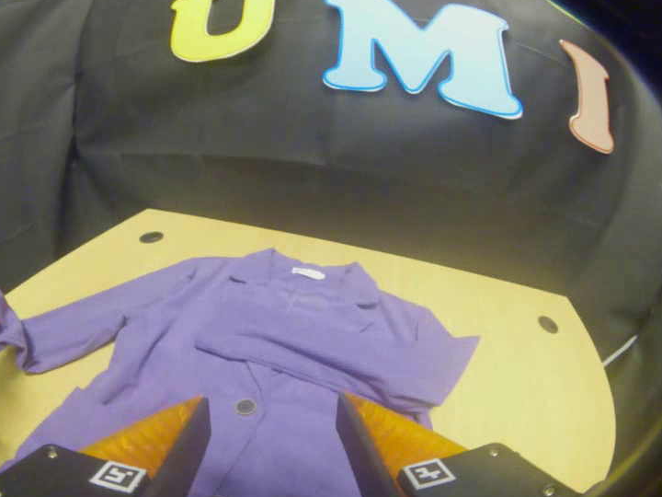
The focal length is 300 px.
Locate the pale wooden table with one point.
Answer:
(528, 396)

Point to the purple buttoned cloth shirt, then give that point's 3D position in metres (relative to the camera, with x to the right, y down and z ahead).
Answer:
[253, 377], at (-0.075, 0.148, 0.265)

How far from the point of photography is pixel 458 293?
0.494m

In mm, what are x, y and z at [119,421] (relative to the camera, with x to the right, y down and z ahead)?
(-187, 181, 174)

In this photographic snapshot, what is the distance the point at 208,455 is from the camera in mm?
176

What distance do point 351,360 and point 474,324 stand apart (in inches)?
9.57

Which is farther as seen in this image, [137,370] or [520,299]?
[520,299]

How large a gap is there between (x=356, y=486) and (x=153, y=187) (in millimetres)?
797

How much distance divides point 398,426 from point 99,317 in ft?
1.318

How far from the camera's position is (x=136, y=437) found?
2.91 inches

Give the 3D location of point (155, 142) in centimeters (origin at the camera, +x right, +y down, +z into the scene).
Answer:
(-41.1, -31.2, 59.2)

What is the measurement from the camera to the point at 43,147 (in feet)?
1.807

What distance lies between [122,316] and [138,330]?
0.055 m

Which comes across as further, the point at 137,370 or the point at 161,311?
the point at 161,311

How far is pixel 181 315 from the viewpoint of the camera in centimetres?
34.5

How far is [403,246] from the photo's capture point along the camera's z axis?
58.9cm

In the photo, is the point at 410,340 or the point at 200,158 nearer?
the point at 410,340

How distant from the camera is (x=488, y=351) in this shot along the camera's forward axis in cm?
36.5

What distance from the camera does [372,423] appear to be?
0.109 meters
